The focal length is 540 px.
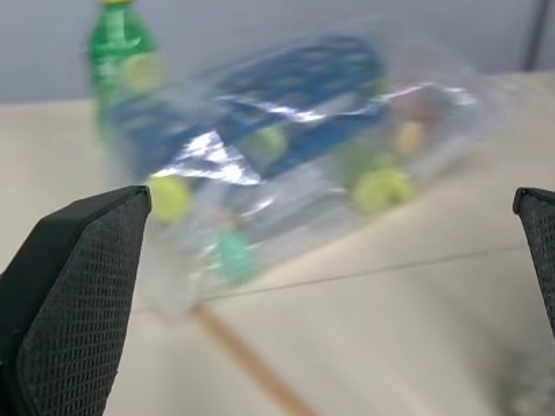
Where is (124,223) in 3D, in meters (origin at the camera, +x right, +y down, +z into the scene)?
(-0.025, 0.002, 0.091)

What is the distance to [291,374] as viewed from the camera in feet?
0.952

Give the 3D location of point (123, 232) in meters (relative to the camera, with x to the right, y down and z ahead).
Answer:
(-0.025, 0.004, 0.090)

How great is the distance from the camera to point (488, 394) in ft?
0.929

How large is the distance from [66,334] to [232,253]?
0.276m

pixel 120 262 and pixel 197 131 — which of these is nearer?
pixel 120 262

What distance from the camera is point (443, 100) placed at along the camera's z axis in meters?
0.464

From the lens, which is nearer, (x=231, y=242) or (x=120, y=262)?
(x=120, y=262)

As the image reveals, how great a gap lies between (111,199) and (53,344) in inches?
1.20

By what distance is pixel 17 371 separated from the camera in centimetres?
5.9

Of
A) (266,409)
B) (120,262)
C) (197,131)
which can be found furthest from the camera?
(197,131)

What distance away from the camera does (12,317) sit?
62 millimetres

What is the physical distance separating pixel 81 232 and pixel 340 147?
0.332m

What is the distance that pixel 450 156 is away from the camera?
0.446 m

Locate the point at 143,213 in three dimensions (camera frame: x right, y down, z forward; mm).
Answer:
(-25, 1, 102)

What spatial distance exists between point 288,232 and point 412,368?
120mm

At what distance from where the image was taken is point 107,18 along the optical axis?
18.18 inches

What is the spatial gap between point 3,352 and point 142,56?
0.444 m

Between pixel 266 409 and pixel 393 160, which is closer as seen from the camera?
pixel 266 409

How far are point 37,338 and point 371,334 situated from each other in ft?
0.900

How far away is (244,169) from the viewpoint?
1.186 feet

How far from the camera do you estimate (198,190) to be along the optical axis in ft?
1.152

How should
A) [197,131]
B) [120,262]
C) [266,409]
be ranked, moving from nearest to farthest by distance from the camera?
[120,262], [266,409], [197,131]
